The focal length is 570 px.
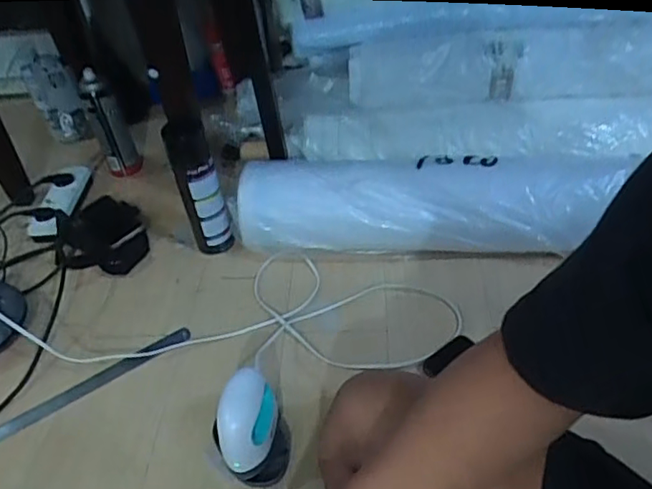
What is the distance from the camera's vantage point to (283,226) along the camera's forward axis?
915 millimetres

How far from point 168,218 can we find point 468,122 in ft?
1.840

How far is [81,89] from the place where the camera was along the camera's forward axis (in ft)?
3.571

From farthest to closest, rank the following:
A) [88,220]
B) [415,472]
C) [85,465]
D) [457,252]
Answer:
[88,220] > [457,252] > [85,465] > [415,472]

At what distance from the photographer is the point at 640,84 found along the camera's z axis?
93.8 cm

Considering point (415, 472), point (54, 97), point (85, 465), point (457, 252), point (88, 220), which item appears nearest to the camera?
point (415, 472)

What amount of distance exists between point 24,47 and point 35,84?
0.262 feet

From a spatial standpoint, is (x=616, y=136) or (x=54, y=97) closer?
(x=616, y=136)

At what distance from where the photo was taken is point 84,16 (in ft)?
4.127

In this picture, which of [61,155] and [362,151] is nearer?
[362,151]

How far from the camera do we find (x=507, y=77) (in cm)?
97.5

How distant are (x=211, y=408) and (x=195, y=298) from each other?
19.2cm

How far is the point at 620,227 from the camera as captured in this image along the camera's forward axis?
339mm

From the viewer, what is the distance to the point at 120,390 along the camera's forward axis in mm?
789

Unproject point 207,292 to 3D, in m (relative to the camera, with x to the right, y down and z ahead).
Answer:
(-0.188, 0.075, 0.903)

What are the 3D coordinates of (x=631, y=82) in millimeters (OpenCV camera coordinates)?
(505, -268, 942)

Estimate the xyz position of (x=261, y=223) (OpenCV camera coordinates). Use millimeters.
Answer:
(-104, -34, 911)

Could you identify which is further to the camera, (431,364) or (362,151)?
(362,151)

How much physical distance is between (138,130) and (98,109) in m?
0.116

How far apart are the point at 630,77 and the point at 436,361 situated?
58.1 centimetres

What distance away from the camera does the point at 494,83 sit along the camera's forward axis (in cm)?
98.4

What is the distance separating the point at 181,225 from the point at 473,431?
71.2cm

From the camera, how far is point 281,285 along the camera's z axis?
36.68 inches
